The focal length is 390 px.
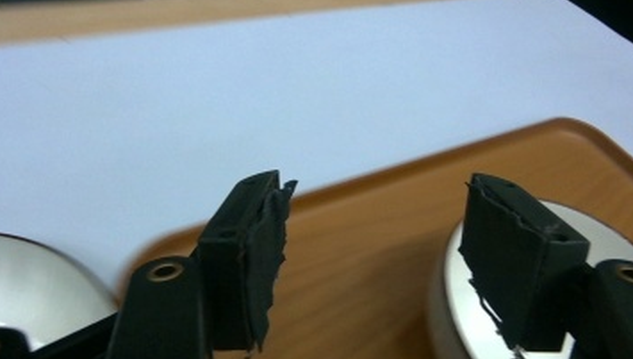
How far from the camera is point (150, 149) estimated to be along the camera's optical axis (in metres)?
0.269

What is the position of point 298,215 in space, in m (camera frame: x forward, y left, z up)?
(0.244, 0.011, -0.023)

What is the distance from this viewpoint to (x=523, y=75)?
0.388 metres

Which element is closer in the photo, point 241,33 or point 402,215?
point 402,215

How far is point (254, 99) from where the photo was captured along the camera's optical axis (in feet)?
1.030

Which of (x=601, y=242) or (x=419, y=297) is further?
(x=419, y=297)

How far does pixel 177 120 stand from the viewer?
290 mm

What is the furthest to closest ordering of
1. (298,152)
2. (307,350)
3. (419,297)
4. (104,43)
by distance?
1. (104,43)
2. (298,152)
3. (419,297)
4. (307,350)

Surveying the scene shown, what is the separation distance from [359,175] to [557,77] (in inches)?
10.78

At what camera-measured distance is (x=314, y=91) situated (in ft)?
1.079

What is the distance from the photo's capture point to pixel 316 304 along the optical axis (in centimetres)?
20.9

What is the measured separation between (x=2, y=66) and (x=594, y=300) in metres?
0.386

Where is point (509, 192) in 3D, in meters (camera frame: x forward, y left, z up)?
(0.088, -0.045, -0.003)

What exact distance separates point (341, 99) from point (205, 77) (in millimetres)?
112

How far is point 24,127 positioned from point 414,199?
0.267 meters

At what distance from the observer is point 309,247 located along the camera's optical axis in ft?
0.758

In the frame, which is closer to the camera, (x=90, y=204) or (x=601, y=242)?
(x=601, y=242)

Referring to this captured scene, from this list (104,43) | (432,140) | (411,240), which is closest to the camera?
(411,240)

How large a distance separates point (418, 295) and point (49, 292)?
7.30 inches

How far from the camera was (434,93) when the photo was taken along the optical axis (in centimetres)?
34.8

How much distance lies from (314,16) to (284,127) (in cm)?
17.4

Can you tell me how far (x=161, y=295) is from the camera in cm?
6.5

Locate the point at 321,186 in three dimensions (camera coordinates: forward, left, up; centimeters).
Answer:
(26.5, -0.4, -0.5)
